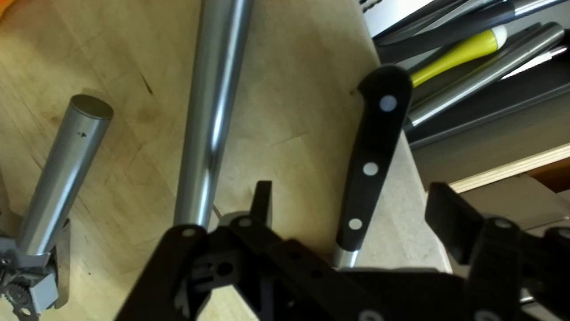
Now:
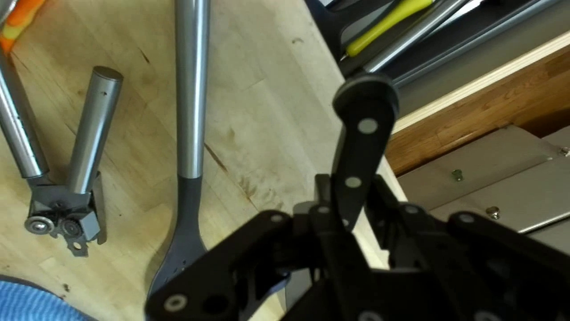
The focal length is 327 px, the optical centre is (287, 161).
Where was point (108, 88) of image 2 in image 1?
[89, 128]
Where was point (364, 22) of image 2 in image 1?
[412, 62]
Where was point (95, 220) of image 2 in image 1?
[52, 285]
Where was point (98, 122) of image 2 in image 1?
[71, 169]
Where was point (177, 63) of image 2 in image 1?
[191, 104]
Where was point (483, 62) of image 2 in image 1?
[552, 129]
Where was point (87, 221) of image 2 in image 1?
[39, 289]
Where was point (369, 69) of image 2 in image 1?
[413, 120]
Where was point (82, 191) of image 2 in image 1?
[38, 252]
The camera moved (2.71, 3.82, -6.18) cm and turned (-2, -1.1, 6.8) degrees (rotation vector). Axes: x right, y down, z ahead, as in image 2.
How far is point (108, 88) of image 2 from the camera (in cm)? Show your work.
Same point in image 1: (89, 128)
Lens distortion: small
With the camera's turn undone = (89, 128) rotated by (2, 1.1, -6.8) degrees = (94, 140)
Parallax in y = 140 - 88 = 52 px
Pixels from centre = 140 - 161 = -21 px
Depth = (focal length · move down - pixels from centre · move ahead) / parallax = (327 · 3.82 - (-21) · (-6.18)) / 52 = (1249.14 - 129.78) / 52 = 1119.36 / 52 = 21.5 cm
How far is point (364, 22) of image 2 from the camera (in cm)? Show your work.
Same point in image 1: (412, 62)
Lens distortion: small
With the camera's turn undone = (412, 62) rotated by (2, 1.1, -6.8) degrees = (407, 34)
Parallax in x = 407 - 364 = 43 px
Pixels from centre = 407 - 287 = 120 px
Depth = (focal length · move right - pixels from centre · move ahead) / parallax = (327 · 2.71 - 120 · (-6.18)) / 43 = (886.17 - (-741.6)) / 43 = 1627.77 / 43 = 37.9 cm
